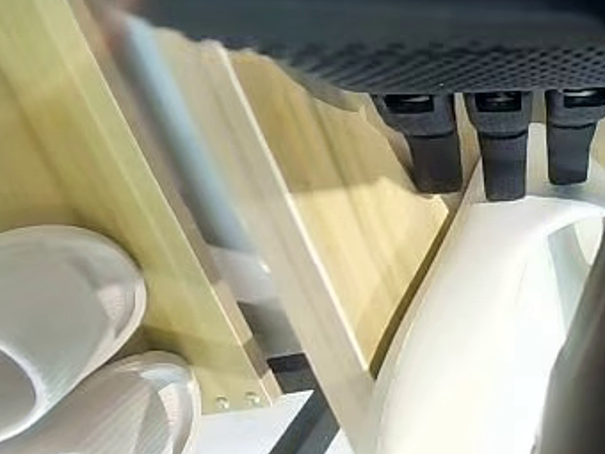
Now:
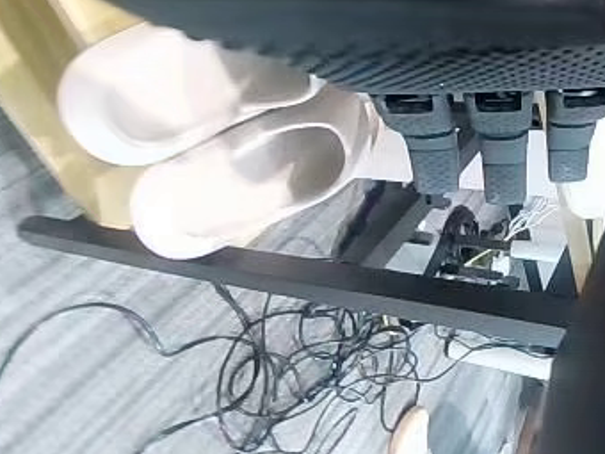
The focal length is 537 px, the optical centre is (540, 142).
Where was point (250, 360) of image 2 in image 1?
out of view
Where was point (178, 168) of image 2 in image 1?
out of view
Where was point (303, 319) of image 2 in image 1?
out of view
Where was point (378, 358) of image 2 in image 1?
out of view
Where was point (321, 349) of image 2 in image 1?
out of view
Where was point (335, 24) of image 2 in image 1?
on the gripper
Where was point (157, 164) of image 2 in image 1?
out of view
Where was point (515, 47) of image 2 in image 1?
on the gripper
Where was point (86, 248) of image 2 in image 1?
out of view
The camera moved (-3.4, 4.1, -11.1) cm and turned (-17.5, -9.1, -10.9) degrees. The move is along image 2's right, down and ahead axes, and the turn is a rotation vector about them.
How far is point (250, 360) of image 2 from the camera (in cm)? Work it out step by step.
Same point in image 1: out of view, so can't triangulate
Depth ≈ 83.0 cm
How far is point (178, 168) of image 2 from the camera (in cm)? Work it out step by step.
Same point in image 1: out of view, so can't triangulate
Depth ≈ 40.9 cm
